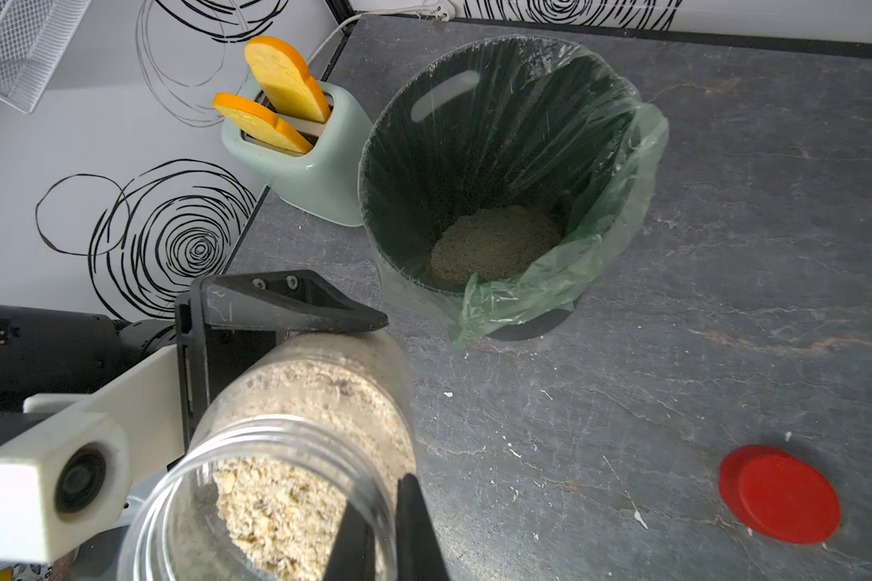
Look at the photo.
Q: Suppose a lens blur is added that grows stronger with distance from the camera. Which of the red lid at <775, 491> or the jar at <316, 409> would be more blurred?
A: the red lid
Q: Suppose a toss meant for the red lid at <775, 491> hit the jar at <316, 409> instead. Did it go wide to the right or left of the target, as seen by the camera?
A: left
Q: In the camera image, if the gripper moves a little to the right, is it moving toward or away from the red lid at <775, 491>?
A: toward
